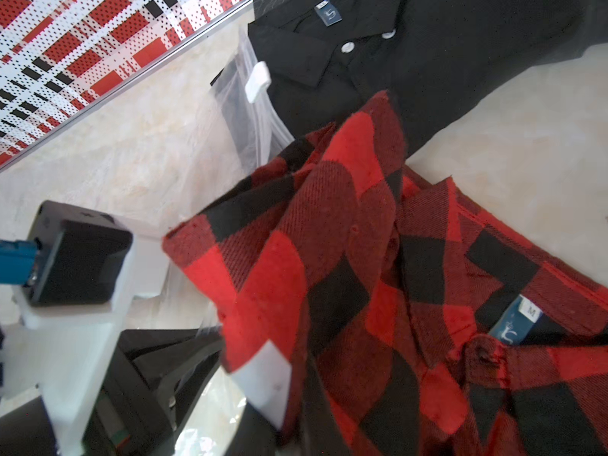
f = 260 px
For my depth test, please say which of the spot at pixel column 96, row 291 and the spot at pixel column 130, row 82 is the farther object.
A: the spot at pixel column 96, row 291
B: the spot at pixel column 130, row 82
B
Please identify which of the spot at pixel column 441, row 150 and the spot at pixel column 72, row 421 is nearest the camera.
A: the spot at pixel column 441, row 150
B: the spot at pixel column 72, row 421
B
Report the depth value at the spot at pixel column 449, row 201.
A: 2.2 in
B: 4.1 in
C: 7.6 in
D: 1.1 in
C
